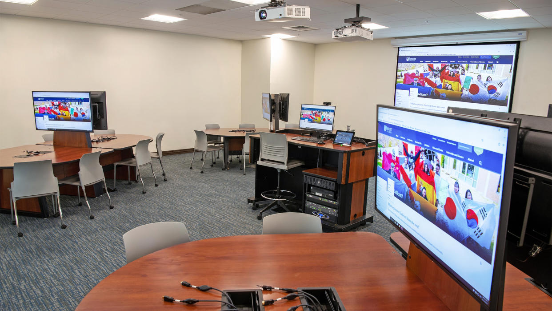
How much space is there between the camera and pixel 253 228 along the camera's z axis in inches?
166

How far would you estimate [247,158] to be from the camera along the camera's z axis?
838cm

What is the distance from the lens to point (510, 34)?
6168 mm

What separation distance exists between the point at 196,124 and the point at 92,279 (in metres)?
6.39

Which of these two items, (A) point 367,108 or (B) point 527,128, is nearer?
(B) point 527,128

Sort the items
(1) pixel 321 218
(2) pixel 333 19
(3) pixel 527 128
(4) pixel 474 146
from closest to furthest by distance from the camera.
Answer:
(4) pixel 474 146 → (3) pixel 527 128 → (1) pixel 321 218 → (2) pixel 333 19

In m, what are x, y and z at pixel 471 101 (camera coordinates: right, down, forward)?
(3.98, -1.09, 6.86)

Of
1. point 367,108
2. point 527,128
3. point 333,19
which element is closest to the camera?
point 527,128

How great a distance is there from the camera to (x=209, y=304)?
135 cm

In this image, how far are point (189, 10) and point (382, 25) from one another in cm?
357

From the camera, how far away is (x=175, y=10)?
18.6 feet

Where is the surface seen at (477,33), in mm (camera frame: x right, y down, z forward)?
(3938, -2385, 6598)

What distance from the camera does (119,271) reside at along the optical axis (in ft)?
5.25

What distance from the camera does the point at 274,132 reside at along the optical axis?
18.1ft

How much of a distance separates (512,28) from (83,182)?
742cm

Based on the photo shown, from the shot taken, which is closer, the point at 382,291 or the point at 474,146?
the point at 474,146

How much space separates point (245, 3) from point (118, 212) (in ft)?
11.6

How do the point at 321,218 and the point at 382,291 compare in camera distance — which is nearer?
the point at 382,291

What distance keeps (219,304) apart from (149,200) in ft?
13.6

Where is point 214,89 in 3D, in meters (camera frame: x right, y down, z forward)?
(-1.69, -1.81, 9.25)

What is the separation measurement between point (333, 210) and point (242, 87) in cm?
638

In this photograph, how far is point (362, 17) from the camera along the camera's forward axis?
197 inches

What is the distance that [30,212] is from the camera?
4.41 m
